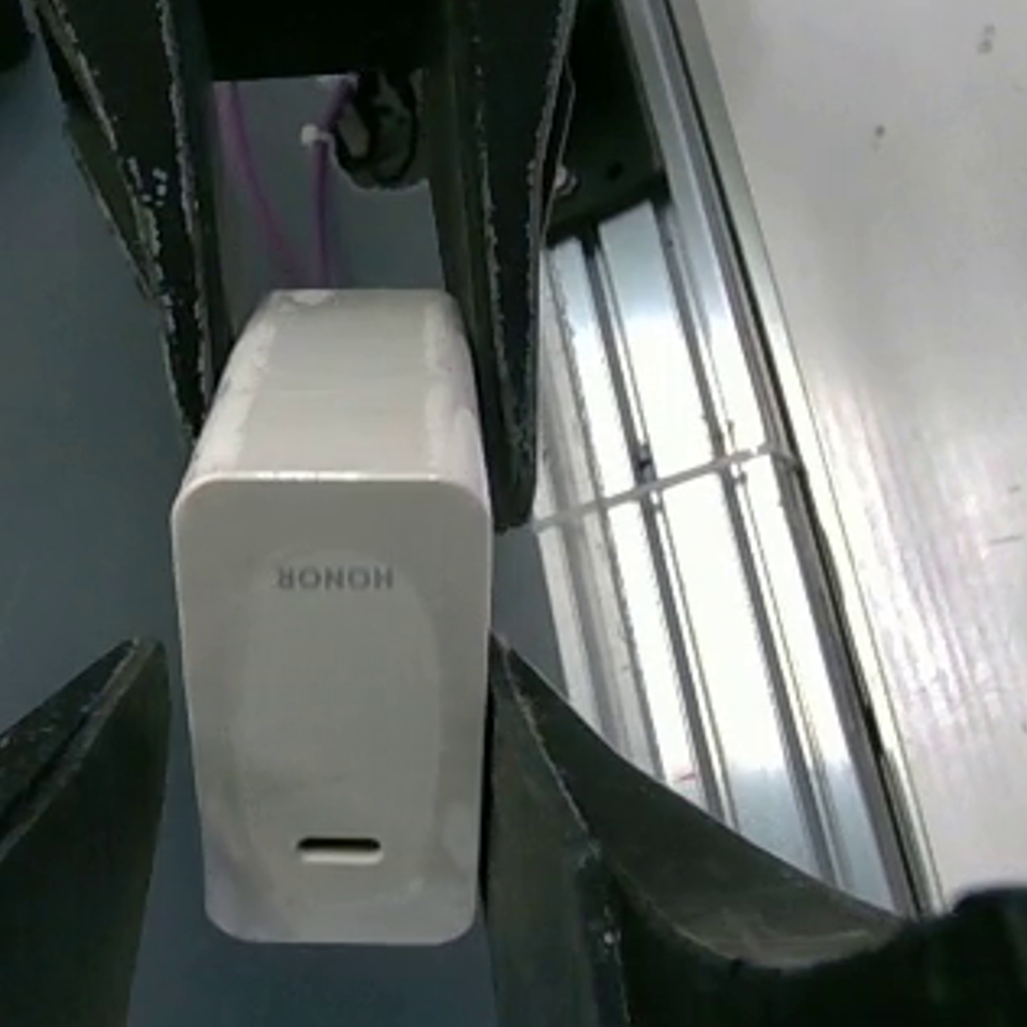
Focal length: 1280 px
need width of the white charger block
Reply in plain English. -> Approximately 1.1 inches.
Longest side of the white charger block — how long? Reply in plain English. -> close to 2.8 inches
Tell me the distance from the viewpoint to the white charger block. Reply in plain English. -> I'd say 4.5 inches.
